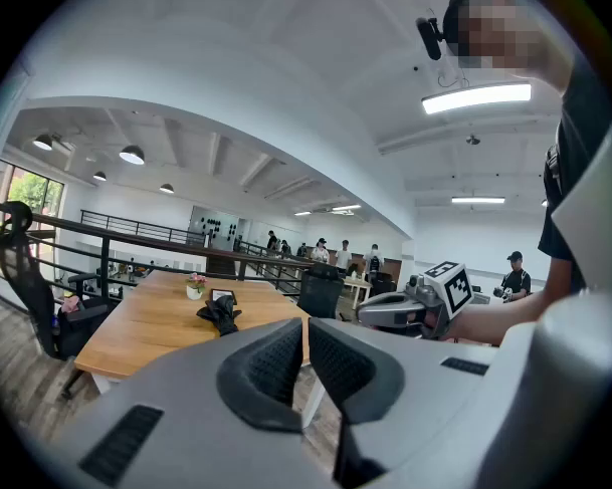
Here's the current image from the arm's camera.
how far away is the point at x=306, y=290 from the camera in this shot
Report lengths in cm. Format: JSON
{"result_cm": 171.2}
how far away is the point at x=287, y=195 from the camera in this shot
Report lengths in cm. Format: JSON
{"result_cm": 591.9}
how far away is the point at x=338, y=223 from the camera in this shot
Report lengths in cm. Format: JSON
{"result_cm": 580.8}
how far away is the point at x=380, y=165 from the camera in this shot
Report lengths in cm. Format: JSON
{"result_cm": 273.0}
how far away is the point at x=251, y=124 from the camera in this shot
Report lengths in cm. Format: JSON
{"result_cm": 123.9}
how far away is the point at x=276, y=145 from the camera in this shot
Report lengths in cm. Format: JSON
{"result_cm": 142.0}
